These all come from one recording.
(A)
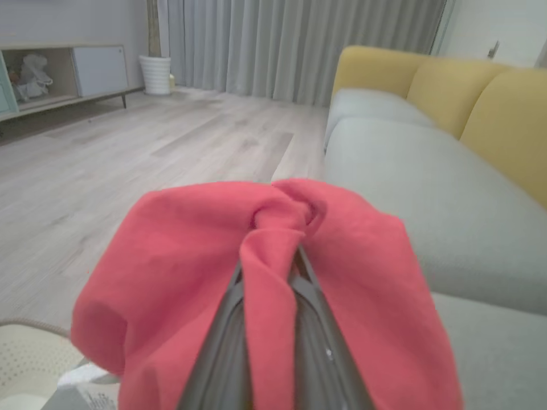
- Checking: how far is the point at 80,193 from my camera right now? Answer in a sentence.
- From the viewpoint of this photo, the point at 80,193 is 116 centimetres away.
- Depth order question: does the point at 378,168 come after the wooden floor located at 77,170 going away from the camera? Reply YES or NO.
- NO
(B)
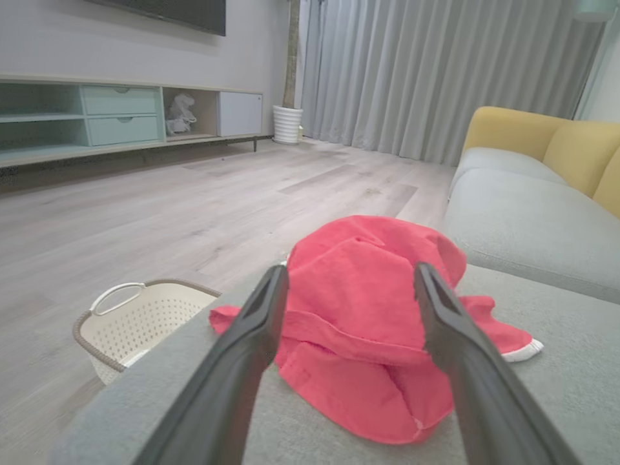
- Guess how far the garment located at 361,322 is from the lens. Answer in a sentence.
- The distance between the lens and the garment located at 361,322 is 24 centimetres.
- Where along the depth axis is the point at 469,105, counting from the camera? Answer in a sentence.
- The point at 469,105 is at a depth of 327 centimetres.
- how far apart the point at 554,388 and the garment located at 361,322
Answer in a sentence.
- Measured in 3D, the distance from the point at 554,388 to the garment located at 361,322 is 19 centimetres.
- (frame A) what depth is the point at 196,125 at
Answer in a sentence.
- From the look of it, the point at 196,125 is 219 centimetres from the camera.
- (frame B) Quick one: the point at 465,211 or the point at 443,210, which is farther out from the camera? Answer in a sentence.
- Looking at the point at 443,210 and the point at 465,211, the one further back is the point at 443,210.
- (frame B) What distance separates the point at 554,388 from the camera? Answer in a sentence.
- Relative to the camera, the point at 554,388 sits at a depth of 24 centimetres.
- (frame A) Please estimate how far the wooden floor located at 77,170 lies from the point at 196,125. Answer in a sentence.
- The 3D distance between the wooden floor located at 77,170 and the point at 196,125 comes to 103 centimetres.
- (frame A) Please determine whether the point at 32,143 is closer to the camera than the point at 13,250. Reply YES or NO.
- NO
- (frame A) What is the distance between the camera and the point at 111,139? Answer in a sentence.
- The point at 111,139 is at a depth of 174 centimetres.
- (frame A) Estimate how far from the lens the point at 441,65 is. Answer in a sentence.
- The point at 441,65 sits 179 centimetres from the camera.
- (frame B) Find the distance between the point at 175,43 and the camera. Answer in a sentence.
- From the look of it, the point at 175,43 is 235 centimetres from the camera.
